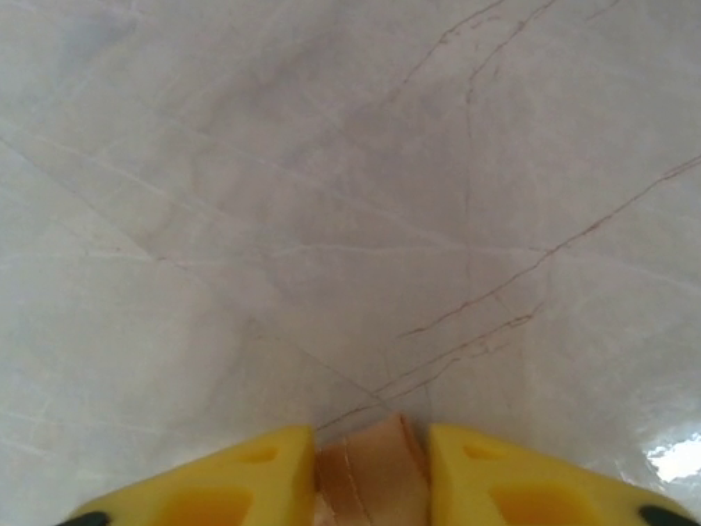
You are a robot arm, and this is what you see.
Pixel x=239, y=473 and pixel x=180, y=394: which of them is farther from the lens?
=> pixel x=180, y=394
Pixel x=580, y=525 and pixel x=47, y=227: which of them is farther from the lens?
=> pixel x=47, y=227
Tell me the distance between the camera and pixel x=153, y=113. Give it in mm.
=> roughly 88mm
Would you say pixel x=298, y=391 sits under 200mm away from the camera? Reply YES or NO.
=> YES
How far from the camera would you say pixel x=105, y=397 is in mm?
=> roughly 100mm
how far is it pixel x=239, y=473 to pixel x=105, y=397
Give it in mm.
=> roughly 40mm
Work out how far pixel x=580, y=525 is from pixel x=298, y=391. Give it in mm.
=> roughly 48mm
